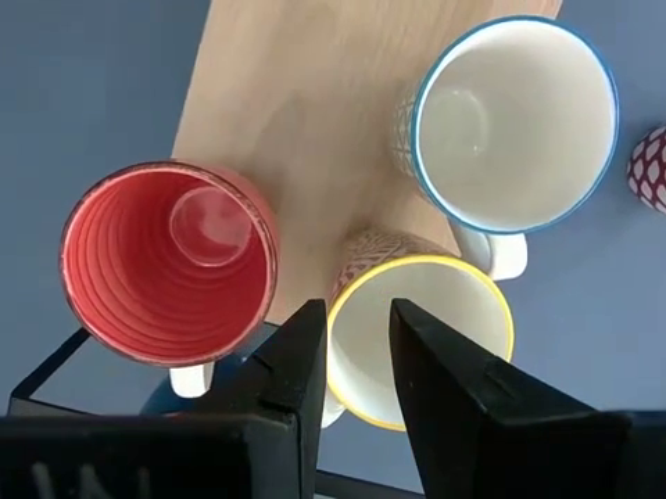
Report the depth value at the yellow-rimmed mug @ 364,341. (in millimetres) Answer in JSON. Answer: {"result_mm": 211}
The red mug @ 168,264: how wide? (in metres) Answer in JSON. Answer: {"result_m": 0.085}
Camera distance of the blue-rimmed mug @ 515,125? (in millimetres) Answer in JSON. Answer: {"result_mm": 222}
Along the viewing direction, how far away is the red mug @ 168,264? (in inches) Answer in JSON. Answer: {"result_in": 10.0}
